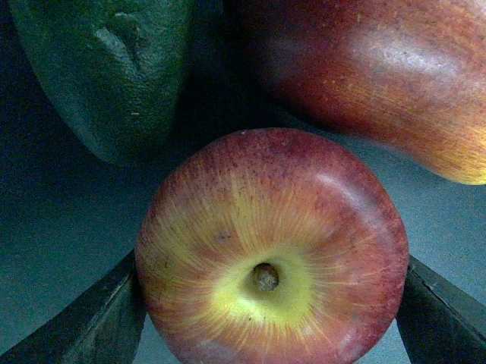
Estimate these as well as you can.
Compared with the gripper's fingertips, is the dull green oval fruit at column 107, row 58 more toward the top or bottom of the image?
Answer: top
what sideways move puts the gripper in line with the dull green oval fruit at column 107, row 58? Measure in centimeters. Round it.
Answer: 4 centimeters to the left
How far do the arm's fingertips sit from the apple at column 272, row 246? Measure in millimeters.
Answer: 31 millimeters
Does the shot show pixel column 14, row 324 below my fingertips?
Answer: yes
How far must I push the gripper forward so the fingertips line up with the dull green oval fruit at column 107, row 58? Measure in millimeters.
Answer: 12 millimeters
